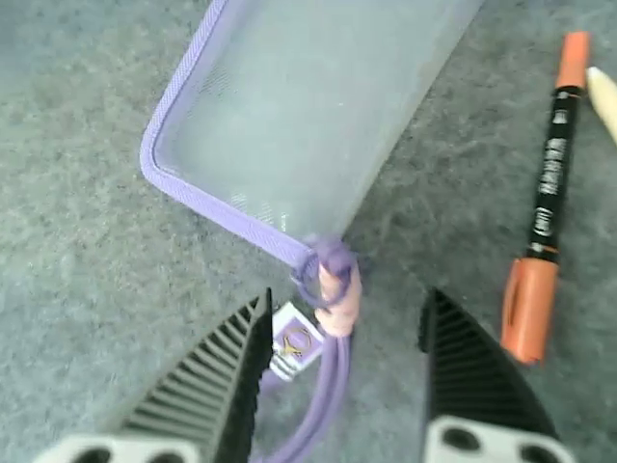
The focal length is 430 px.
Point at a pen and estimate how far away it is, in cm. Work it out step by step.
Position in the image: (532, 284)
Opposite edges: (518, 358), (574, 31)
Apparent size = √((574 − 518)² + (358 − 31)²) = 332 px
Actual size ≈ 14.3 cm
Depth = focal length × actual size ÷ apparent size = 430 × 14.3 ÷ 332 = 18.5 cm
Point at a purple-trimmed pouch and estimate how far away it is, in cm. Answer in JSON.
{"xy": [290, 100], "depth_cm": 22.7}
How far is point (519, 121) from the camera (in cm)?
19.7
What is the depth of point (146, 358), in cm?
22.5
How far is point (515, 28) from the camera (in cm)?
20.4
